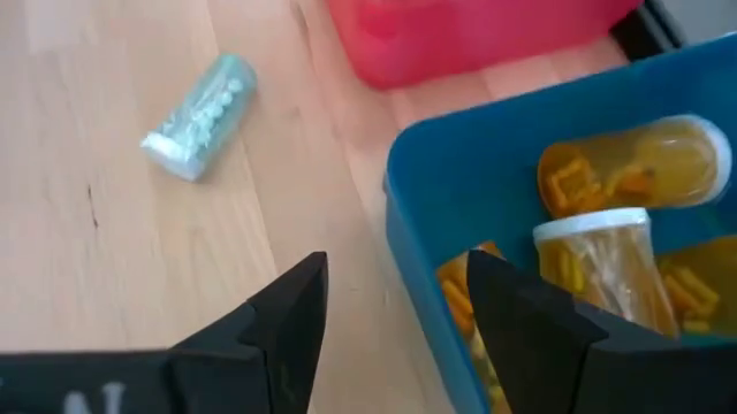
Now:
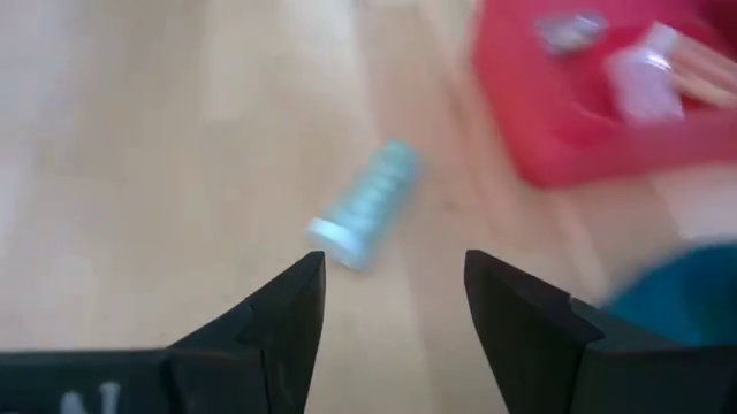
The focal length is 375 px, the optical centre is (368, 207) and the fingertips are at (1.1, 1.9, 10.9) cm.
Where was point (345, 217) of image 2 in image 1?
[182, 132]
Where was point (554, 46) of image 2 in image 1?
out of view
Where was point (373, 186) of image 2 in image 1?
[213, 101]
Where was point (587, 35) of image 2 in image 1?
out of view
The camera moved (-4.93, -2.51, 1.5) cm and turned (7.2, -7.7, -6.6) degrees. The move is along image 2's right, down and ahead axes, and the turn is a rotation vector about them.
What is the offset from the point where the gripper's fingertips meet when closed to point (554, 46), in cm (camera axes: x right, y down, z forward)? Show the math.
Match in image 1: out of view, so can't triangulate
Depth by eye ≈ 22.9 cm
Right of the camera ≈ 11.5 cm
Down from the camera ≈ -10.0 cm
From the fingertips = (right, down, depth) − fingertips = (11.5, -10.0, 22.9) − (1.1, 1.9, 10.9) = (10.4, -11.9, 12.0) cm
Between the fingers? no
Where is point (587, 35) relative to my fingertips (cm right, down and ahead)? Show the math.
Match in image 1: out of view, so can't triangulate
Depth by eye ≈ 23.6 cm
Right of the camera ≈ 14.0 cm
Down from the camera ≈ -11.1 cm
From the fingertips = (right, down, depth) − fingertips = (14.0, -11.1, 23.6) − (1.1, 1.9, 10.9) = (12.9, -13.0, 12.7) cm
Between the fingers? no
